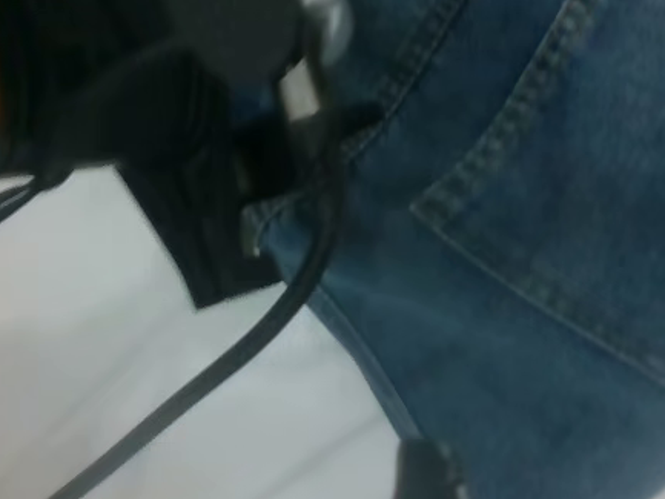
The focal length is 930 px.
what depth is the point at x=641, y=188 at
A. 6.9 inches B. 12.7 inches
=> B. 12.7 inches
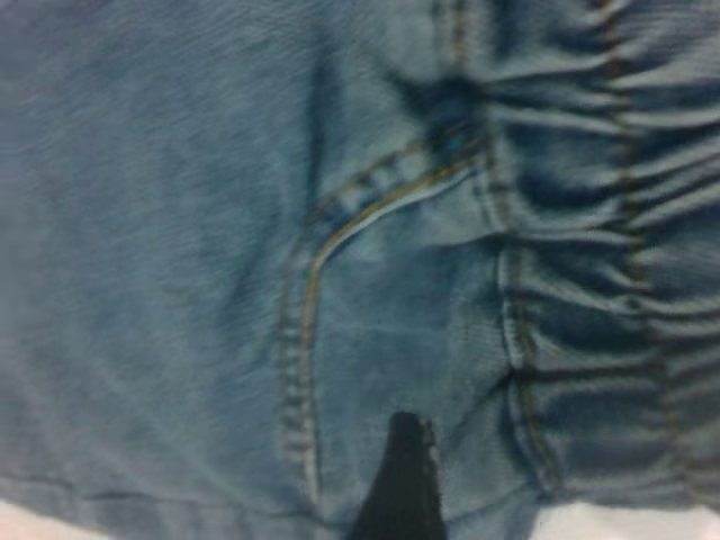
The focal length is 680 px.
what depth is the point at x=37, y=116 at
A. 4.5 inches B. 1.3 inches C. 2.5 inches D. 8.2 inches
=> D. 8.2 inches
